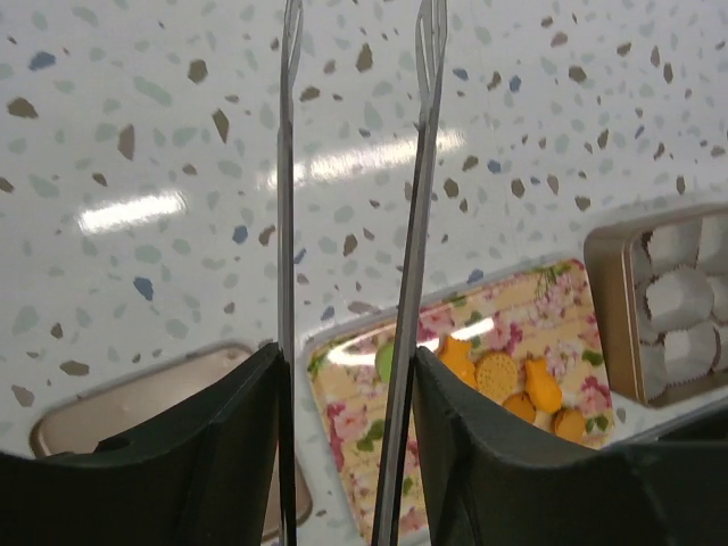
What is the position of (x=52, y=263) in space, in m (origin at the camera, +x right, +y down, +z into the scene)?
(-0.251, -0.011, 0.346)

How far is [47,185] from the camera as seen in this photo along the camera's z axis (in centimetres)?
33.9

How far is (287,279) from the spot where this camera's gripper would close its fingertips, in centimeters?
25.0

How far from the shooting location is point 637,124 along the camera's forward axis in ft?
1.522

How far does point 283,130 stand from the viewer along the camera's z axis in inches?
14.69

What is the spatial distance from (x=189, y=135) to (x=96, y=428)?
253mm

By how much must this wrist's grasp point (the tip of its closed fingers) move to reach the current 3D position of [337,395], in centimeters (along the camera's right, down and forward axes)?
(-2.3, 8.5, 26.2)

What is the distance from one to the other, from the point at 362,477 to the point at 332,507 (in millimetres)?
41

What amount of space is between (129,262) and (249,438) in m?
0.319

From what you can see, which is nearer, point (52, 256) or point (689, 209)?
point (52, 256)

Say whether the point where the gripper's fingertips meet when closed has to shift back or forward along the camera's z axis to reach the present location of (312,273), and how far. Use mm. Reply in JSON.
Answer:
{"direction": "forward", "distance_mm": 248}

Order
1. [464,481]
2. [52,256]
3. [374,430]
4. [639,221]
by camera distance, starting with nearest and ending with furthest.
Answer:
[464,481]
[52,256]
[374,430]
[639,221]

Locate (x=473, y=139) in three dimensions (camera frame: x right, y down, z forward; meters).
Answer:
(0.097, -0.131, 0.421)

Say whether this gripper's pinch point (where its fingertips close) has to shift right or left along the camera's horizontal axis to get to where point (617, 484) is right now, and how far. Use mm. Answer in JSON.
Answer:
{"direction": "right", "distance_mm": 27}

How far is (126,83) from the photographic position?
0.345 metres

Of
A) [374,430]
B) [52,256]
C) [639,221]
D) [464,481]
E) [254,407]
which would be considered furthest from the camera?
[639,221]

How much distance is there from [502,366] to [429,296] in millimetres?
102

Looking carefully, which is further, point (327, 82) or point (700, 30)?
point (700, 30)

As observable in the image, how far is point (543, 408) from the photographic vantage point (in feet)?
1.462

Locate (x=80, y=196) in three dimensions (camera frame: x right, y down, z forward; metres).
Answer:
(-0.229, -0.063, 0.345)

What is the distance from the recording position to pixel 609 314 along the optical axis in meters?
0.448

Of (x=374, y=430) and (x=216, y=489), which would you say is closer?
(x=216, y=489)

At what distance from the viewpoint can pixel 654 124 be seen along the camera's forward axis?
1.540 ft

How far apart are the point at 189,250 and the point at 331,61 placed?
20.2cm

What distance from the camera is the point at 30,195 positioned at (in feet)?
1.106

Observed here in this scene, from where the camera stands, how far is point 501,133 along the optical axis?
16.81 inches

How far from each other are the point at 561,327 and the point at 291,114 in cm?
33.9
